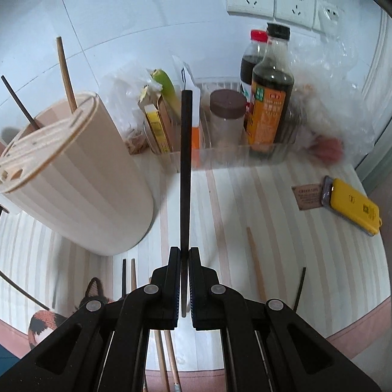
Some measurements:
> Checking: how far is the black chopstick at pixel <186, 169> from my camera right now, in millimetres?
About 100 mm.
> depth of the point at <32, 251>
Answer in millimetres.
Somewhere near 272 mm.
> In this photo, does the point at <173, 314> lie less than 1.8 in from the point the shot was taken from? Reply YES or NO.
NO.
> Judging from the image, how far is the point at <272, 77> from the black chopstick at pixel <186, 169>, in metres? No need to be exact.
Estimated: 0.21 m.
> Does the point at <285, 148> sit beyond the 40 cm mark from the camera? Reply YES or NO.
NO.
